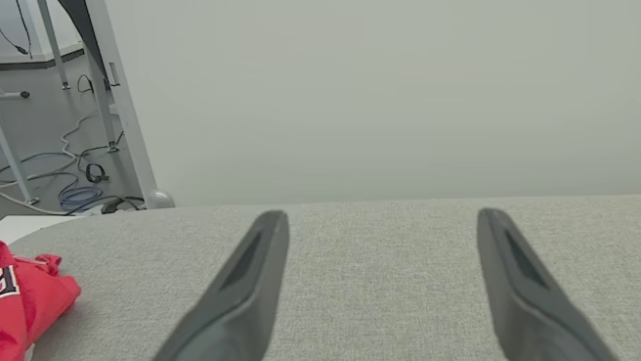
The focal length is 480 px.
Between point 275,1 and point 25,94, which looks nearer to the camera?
point 275,1

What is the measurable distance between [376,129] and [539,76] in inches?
9.08

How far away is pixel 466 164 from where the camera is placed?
68.6cm

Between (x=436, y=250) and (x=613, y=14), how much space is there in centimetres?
40.7

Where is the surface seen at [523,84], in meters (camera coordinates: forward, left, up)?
(0.616, -0.270, 0.128)

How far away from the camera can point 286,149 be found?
28.72 inches

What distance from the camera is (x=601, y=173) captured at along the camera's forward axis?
65.2 cm

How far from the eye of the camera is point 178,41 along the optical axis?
26.72 inches

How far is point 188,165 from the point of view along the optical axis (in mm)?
777

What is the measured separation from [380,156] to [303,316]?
41.0cm

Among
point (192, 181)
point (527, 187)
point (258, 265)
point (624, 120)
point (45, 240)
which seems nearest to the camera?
point (258, 265)

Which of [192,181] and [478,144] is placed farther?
[192,181]

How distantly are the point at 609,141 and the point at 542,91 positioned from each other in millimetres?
124

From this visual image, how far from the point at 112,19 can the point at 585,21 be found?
62.4 cm

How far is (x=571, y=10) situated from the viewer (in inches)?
22.11

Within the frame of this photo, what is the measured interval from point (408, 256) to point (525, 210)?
14.6cm

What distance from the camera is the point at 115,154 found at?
1.65 meters

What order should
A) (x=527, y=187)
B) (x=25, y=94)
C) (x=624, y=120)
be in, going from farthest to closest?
(x=25, y=94), (x=527, y=187), (x=624, y=120)

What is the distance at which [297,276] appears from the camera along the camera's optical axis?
37.0 centimetres

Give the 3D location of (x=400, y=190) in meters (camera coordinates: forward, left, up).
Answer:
(0.723, -0.122, -0.015)

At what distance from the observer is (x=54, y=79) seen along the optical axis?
2421 mm

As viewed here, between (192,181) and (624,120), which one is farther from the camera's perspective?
(192,181)

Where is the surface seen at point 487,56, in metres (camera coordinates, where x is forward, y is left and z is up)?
(0.608, -0.217, 0.162)
